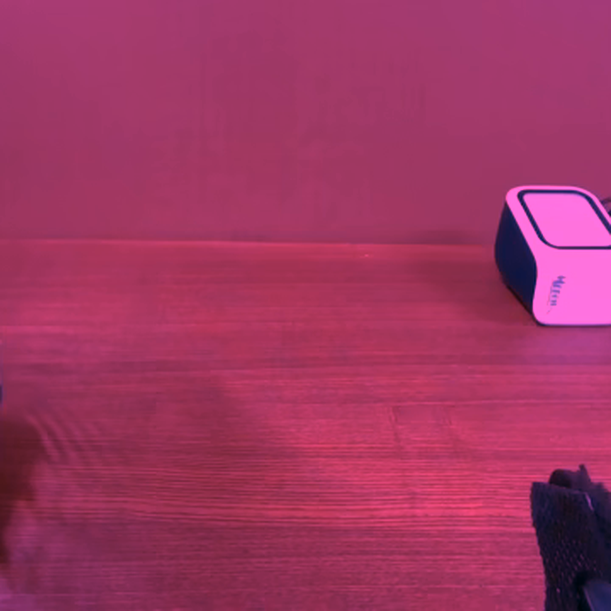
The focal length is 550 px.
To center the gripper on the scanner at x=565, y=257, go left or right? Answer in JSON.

{"value": "right"}

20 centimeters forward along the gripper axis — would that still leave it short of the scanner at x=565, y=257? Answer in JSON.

{"value": true}

